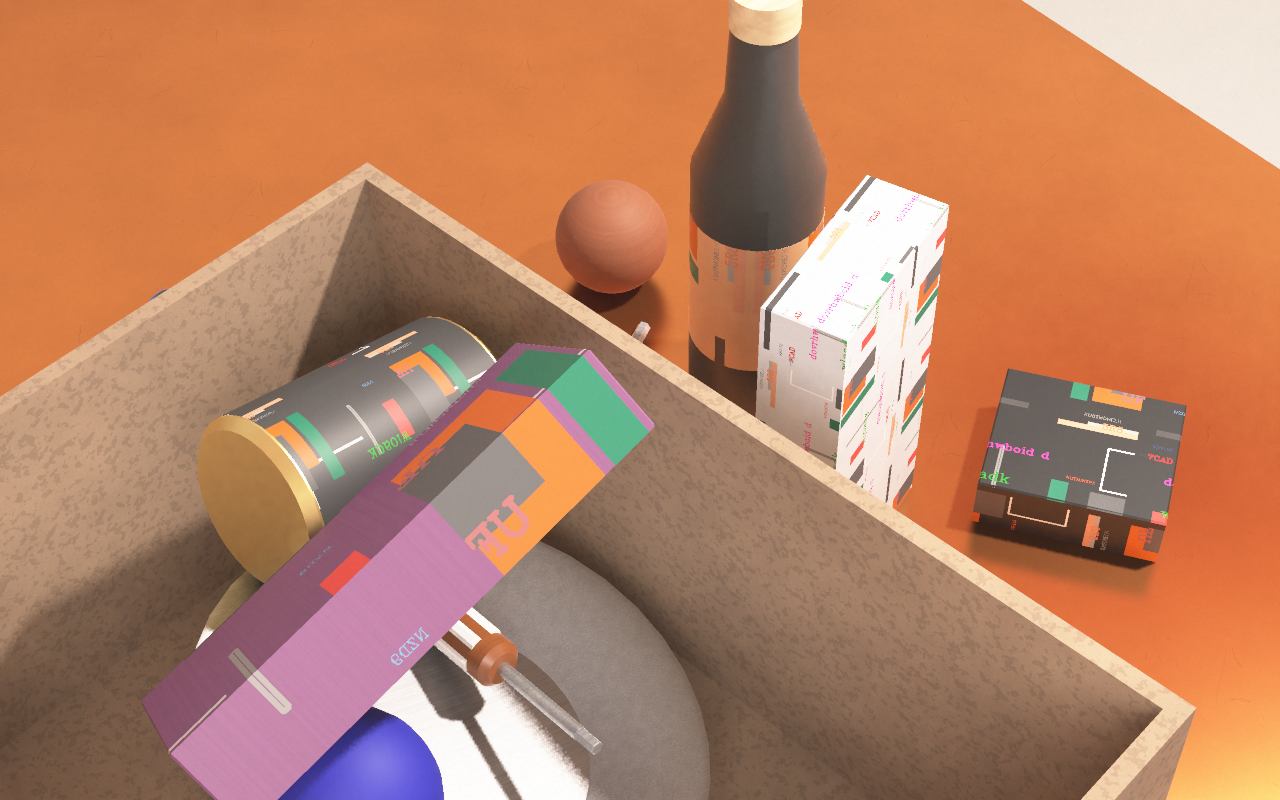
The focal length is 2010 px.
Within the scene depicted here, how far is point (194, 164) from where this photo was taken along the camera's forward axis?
109.7cm

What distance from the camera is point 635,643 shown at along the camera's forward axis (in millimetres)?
821

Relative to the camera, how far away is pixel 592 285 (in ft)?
3.29

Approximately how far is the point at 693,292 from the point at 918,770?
25.4 cm

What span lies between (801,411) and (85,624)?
311mm

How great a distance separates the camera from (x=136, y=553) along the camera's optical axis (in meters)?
0.84

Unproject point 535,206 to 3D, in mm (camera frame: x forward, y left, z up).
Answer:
(1070, 56, 103)

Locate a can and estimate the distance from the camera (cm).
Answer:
(328, 437), 74.0 cm

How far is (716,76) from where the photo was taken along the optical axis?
45.07 inches

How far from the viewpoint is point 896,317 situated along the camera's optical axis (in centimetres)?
80.0

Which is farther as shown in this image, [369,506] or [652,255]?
[652,255]

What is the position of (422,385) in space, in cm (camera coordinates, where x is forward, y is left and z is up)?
(77.0, 8.3, 0.6)

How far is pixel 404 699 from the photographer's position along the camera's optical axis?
783mm

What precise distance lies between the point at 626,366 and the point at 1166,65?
161.4cm

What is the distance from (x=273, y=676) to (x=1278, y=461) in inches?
20.52

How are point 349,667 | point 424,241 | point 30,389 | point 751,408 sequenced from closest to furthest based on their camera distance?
point 349,667, point 30,389, point 424,241, point 751,408

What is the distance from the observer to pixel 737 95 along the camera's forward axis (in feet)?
2.74
